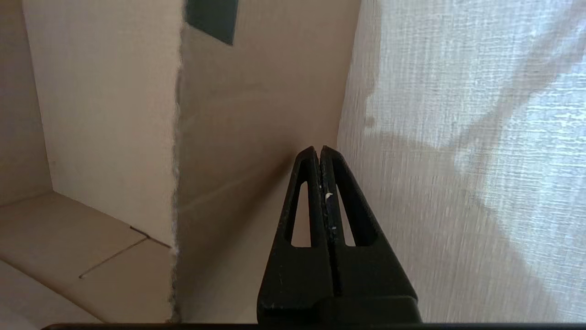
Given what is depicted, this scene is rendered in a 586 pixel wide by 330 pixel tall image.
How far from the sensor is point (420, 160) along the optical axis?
170 mm

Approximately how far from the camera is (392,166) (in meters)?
0.173
